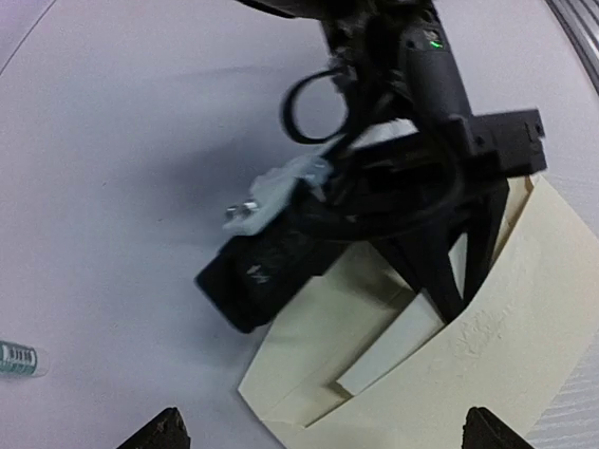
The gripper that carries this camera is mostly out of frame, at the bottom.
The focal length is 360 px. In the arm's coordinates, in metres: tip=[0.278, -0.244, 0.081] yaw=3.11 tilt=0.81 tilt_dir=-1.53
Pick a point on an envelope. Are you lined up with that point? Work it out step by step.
Envelope: at (381, 445)
Going straight down, the gripper lands at: (340, 410)
Error right in the image ≈ 0.020 m
Error up in the image ≈ -0.017 m
Image right, in the arm's axes = (cos(yaw), sin(yaw)) = (cos(3.11), sin(3.11)) = (-1.000, 0.032)
Image up, in the arm's axes = (-sin(yaw), cos(yaw)) = (-0.032, -1.000)
Move = error right * image right + error up * image up = 0.020 * (-1.000, 0.032) + (-0.017) * (-0.032, -1.000) = (-0.019, 0.018) m
New position = tip + move = (0.278, -0.244) + (-0.019, 0.018) = (0.259, -0.226) m
Length of the move = sqrt((-0.019)^2 + 0.018^2) = 0.026 m
Lined up (within 0.02 m)? 0.026 >= 0.02, so no
